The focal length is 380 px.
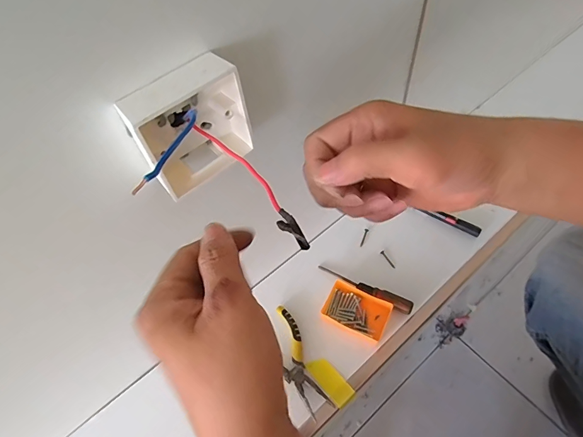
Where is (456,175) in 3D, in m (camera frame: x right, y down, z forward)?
(0.094, -0.025, 0.219)

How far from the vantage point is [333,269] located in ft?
2.060

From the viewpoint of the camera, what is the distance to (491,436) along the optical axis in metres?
0.648

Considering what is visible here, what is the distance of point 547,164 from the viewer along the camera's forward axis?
0.804 feet

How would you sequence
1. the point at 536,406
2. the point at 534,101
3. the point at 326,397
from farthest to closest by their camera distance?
the point at 534,101, the point at 536,406, the point at 326,397

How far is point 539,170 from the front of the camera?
0.246 meters

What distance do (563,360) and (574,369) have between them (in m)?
0.014

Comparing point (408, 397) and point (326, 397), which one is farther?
point (408, 397)

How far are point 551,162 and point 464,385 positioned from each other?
58.2cm

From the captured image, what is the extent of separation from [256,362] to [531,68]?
93.5 cm

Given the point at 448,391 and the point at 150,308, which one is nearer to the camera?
the point at 150,308

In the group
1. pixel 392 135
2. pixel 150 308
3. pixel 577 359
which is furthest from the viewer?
pixel 577 359

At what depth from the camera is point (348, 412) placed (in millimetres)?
687

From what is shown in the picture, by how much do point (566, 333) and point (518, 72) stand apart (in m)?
0.654

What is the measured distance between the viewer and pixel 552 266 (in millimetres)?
428

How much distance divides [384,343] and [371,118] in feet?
1.456

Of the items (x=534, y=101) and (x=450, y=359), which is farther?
(x=534, y=101)

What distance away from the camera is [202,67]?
0.909ft

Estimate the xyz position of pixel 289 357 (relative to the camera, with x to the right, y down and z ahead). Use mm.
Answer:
(-3, 201, 552)

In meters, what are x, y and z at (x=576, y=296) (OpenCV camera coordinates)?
(0.297, 0.082, 0.398)

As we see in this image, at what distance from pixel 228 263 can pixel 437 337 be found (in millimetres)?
639

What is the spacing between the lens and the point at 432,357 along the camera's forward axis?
0.723 metres

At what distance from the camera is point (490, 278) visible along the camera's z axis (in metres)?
0.783
